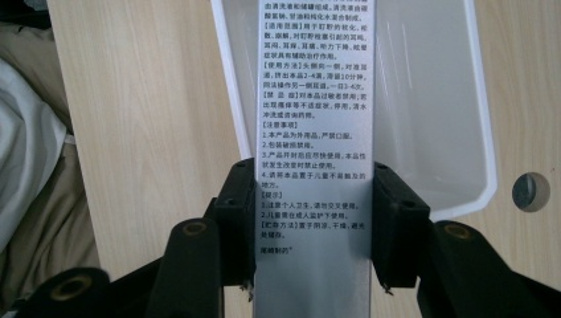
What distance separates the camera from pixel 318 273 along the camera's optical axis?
0.279ft

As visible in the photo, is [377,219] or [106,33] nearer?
[377,219]

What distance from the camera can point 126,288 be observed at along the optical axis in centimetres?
6.2

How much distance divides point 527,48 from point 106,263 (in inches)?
21.58

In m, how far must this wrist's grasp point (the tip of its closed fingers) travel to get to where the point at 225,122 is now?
0.226

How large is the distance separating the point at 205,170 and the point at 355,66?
26.3cm

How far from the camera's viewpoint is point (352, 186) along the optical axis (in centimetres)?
8.6

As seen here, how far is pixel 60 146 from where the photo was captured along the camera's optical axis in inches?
14.66

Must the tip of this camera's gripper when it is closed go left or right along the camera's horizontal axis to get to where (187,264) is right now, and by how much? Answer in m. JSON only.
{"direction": "left", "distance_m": 0.027}

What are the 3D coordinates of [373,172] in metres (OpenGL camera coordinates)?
(0.028, -0.004, -0.087)

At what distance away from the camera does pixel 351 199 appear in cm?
8.6

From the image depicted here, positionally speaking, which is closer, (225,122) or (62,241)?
(225,122)

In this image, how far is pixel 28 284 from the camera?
0.389 metres

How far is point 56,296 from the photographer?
0.170ft

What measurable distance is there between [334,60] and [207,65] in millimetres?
261

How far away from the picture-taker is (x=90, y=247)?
38.8cm

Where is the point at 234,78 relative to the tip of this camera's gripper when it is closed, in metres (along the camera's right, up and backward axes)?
(-0.039, 0.060, -0.079)

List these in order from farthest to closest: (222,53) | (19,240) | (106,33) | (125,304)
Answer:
1. (19,240)
2. (106,33)
3. (222,53)
4. (125,304)

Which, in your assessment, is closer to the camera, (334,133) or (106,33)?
(334,133)

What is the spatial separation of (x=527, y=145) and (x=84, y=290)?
0.448 meters

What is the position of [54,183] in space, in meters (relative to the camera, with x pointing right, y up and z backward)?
(-0.297, -0.032, -0.376)

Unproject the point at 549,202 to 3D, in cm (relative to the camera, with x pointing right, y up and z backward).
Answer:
(33.3, -5.3, -35.3)

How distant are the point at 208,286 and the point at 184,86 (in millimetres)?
299

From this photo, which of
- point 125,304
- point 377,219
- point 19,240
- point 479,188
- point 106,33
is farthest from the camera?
point 19,240

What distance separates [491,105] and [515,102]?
0.029m

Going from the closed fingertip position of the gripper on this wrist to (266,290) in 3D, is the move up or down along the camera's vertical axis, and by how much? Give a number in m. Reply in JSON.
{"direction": "down", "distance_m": 0.032}

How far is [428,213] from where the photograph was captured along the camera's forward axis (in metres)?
0.071
